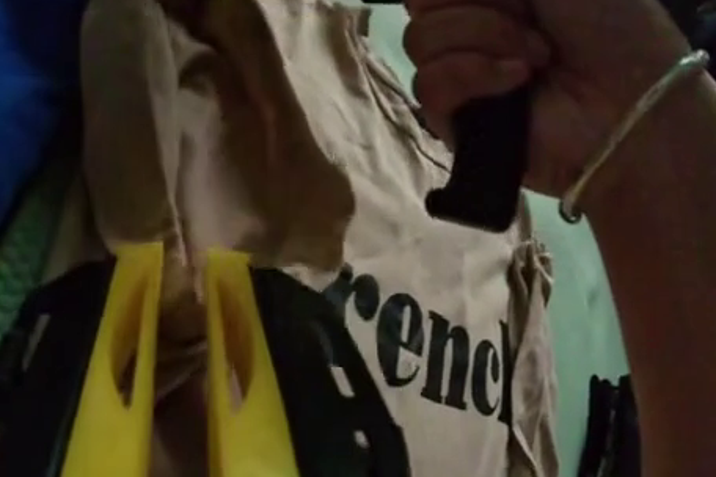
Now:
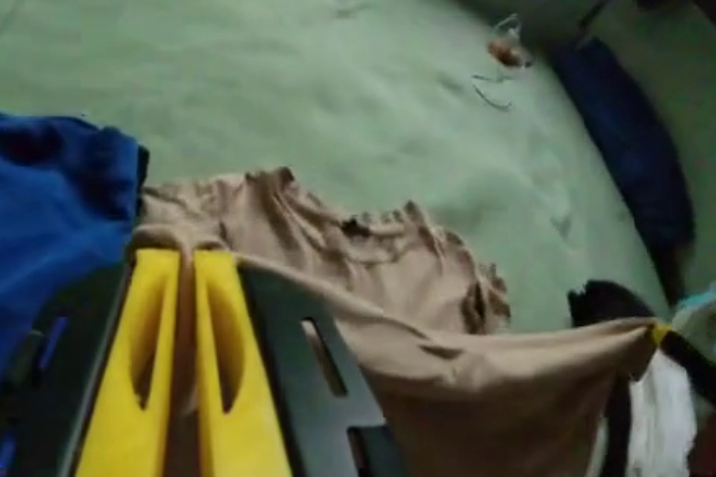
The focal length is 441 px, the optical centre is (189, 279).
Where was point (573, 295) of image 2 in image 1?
[594, 379]
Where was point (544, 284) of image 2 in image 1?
[566, 359]
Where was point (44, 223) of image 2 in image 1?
out of view
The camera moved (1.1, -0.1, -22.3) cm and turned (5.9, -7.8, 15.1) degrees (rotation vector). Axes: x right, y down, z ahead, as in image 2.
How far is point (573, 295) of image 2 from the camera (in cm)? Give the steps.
Match in image 1: (594, 379)
Lens distortion: too large to triangulate
Estimated depth ≈ 65.0 cm
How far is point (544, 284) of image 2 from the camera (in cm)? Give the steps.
Match in image 1: (566, 359)
Lens distortion: too large to triangulate
Estimated depth ≈ 65.5 cm
